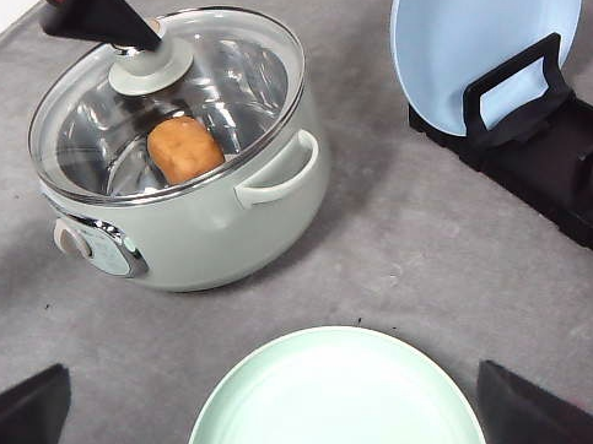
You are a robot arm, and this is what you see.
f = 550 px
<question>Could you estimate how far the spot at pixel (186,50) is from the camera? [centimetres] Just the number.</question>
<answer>44.6</answer>
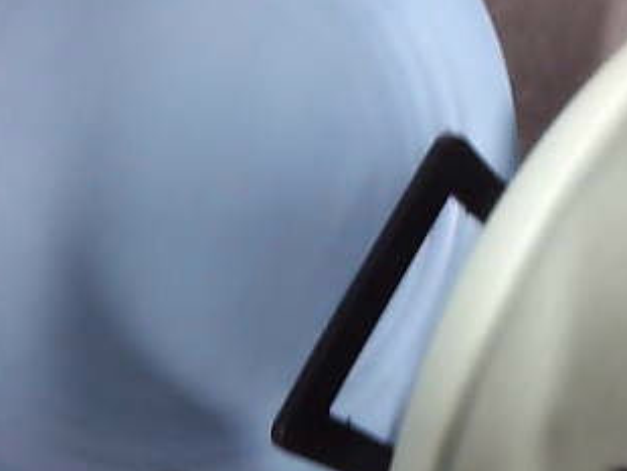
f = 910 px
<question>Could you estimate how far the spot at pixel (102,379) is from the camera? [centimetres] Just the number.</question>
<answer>26.9</answer>
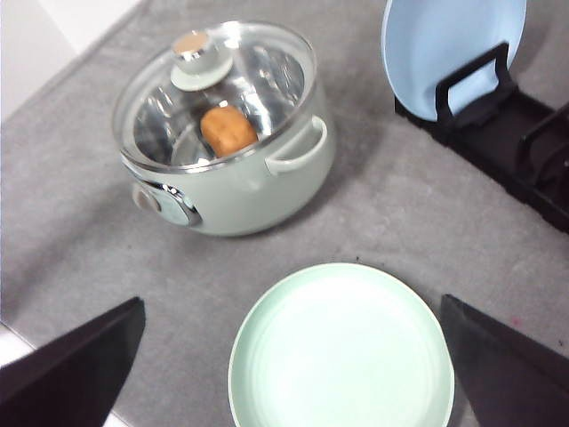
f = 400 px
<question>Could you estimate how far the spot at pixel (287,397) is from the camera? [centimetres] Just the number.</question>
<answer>36.9</answer>
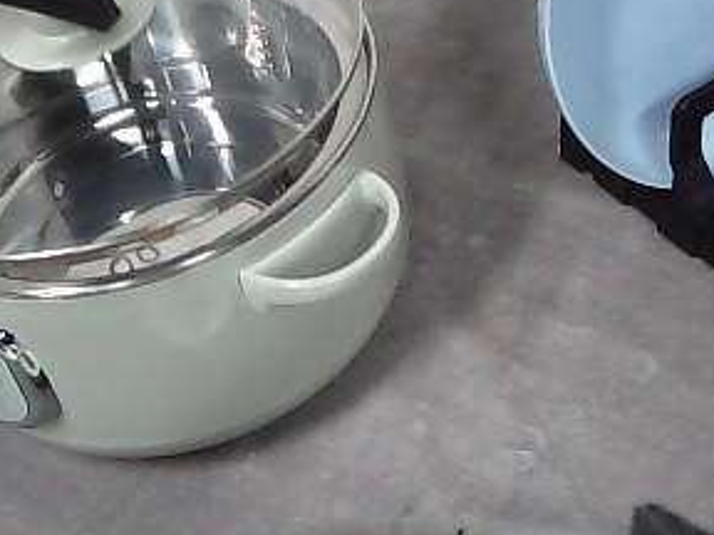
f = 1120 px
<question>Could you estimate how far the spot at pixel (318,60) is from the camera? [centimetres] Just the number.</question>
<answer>53.3</answer>
